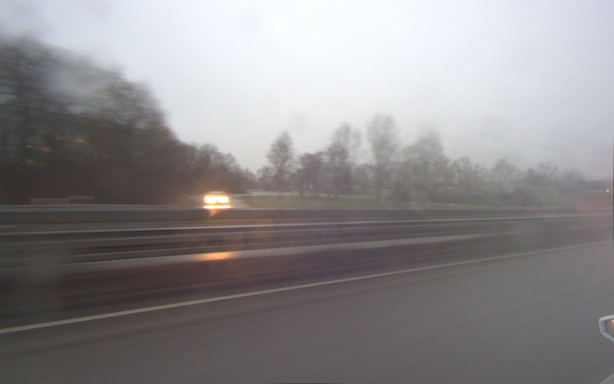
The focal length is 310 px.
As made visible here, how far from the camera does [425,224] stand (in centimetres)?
843

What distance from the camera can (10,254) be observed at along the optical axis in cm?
421

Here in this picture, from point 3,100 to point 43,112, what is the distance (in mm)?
2156

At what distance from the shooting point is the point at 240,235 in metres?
5.81

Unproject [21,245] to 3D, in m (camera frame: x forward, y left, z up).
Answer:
(4.24, 3.88, -0.67)

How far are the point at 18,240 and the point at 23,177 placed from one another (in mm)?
24477

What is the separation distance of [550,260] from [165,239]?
337 inches

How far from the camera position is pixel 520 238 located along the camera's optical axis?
10.7 meters

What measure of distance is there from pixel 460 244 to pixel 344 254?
13.6 feet

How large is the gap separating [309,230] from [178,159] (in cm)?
3864

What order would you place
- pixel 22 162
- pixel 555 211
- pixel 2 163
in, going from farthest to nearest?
pixel 22 162 > pixel 2 163 > pixel 555 211

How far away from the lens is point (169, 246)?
16.8ft

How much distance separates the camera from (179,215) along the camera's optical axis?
537 centimetres

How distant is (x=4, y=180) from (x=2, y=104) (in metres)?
7.82

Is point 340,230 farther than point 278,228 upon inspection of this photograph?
Yes

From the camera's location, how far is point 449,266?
6760mm

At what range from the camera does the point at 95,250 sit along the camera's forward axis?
4687mm

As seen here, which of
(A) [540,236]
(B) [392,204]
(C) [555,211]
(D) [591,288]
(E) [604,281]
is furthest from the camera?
(C) [555,211]

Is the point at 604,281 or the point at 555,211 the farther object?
the point at 555,211

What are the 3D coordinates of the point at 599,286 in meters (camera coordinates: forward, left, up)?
(5.39, -4.96, -1.52)

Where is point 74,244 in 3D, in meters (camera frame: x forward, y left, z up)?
(4.52, 3.37, -0.69)

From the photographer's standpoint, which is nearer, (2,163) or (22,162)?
(2,163)

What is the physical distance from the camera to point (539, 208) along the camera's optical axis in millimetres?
11910
